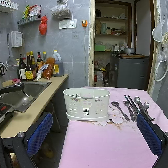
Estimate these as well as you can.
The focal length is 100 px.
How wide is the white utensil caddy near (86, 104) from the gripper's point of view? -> about 17.5 cm
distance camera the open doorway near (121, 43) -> about 207.3 cm
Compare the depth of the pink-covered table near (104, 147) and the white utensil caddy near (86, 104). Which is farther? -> the white utensil caddy
